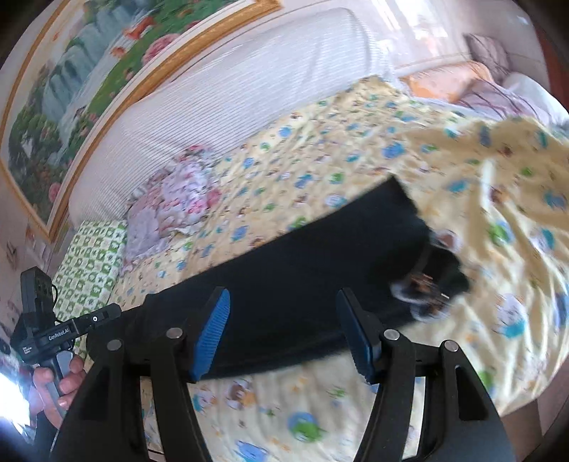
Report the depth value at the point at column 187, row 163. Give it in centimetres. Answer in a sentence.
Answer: The distance between the lens and the point at column 187, row 163 is 61.5 centimetres.
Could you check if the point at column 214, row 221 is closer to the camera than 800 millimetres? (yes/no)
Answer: yes
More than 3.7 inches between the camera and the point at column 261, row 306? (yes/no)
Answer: yes
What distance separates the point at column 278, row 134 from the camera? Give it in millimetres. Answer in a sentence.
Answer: From the lens, the point at column 278, row 134 is about 565 millimetres away.
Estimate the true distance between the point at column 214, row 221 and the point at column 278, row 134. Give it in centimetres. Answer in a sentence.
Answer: The point at column 214, row 221 and the point at column 278, row 134 sit about 30.5 centimetres from each other.
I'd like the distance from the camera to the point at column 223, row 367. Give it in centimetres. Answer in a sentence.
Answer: The camera is separated from the point at column 223, row 367 by 17.7 centimetres.
